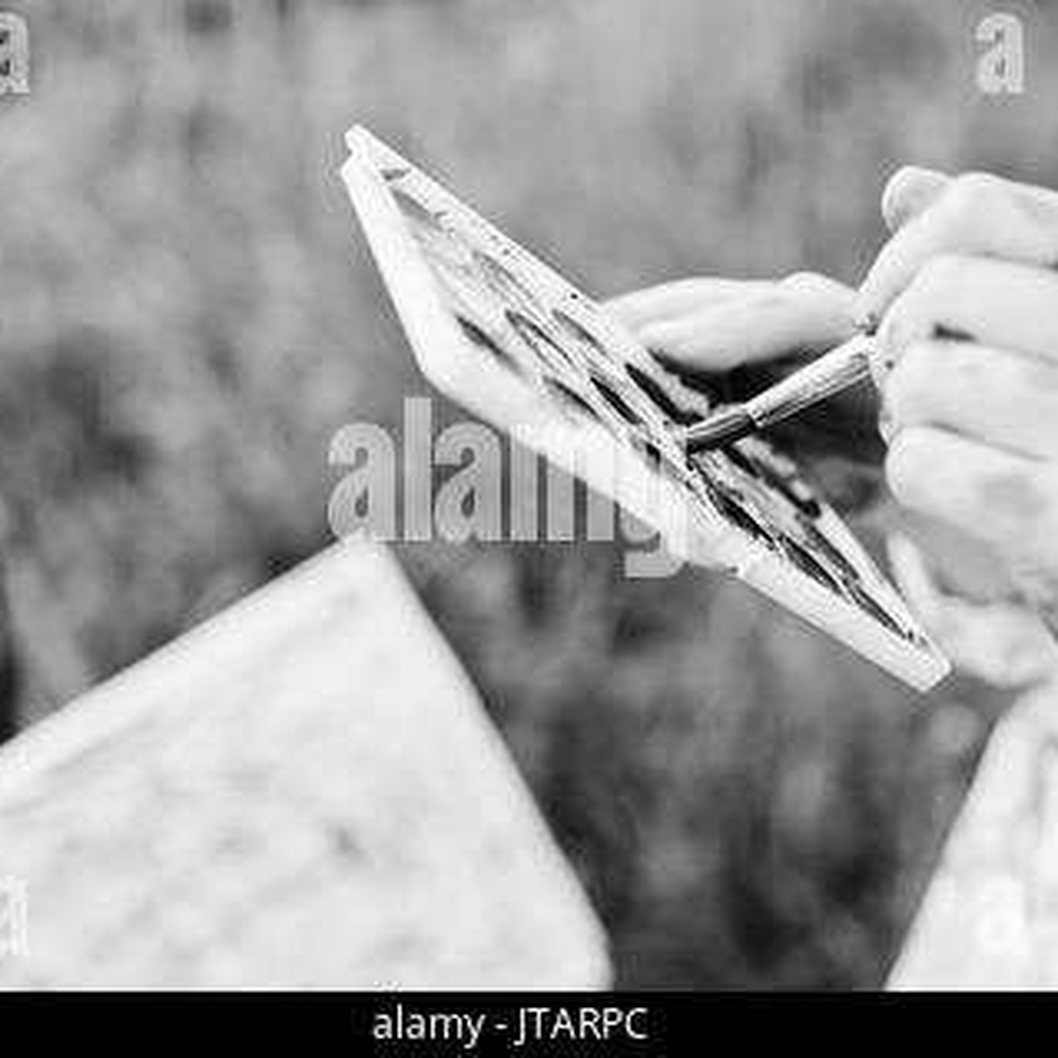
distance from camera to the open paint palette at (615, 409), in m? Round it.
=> 0.68 m
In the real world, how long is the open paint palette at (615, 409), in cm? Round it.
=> 19 cm
